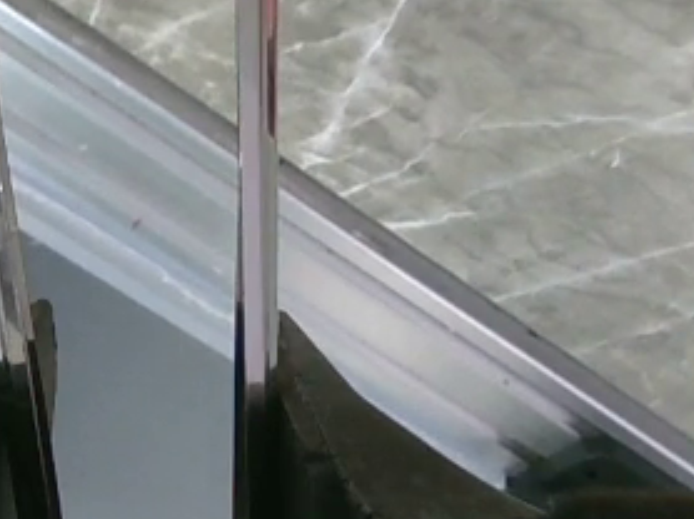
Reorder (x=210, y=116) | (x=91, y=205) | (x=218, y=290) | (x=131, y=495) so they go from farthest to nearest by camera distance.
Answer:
(x=131, y=495), (x=218, y=290), (x=91, y=205), (x=210, y=116)

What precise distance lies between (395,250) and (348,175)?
38 mm

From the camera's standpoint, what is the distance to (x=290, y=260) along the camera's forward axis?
0.38m

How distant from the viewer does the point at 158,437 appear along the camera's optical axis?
1.537 ft

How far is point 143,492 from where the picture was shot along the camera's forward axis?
50.1 cm

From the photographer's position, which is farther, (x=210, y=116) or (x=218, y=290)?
(x=218, y=290)

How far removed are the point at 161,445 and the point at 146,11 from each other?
0.767 ft

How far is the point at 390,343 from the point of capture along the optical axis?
0.41m

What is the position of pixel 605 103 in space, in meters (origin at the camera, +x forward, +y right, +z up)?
(0.326, 0.081, 0.050)

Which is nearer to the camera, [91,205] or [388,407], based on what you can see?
[91,205]

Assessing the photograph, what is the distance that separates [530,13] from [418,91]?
43 mm

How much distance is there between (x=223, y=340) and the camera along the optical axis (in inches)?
16.39

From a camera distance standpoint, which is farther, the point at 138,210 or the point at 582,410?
the point at 582,410

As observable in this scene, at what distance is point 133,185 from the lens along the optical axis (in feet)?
1.19

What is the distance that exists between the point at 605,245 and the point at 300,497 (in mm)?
303

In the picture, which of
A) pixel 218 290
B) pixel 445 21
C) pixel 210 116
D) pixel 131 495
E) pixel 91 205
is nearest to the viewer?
pixel 445 21

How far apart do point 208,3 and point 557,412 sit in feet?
0.74

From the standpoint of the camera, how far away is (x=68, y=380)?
1.463 ft

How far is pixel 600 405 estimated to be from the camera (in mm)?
422

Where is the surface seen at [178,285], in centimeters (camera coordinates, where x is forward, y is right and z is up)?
(39.7, -6.9, -1.1)

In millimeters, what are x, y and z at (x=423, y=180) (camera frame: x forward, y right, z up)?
(353, 26, 28)

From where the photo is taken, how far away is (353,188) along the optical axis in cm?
35.7

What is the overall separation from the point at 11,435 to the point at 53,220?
292mm
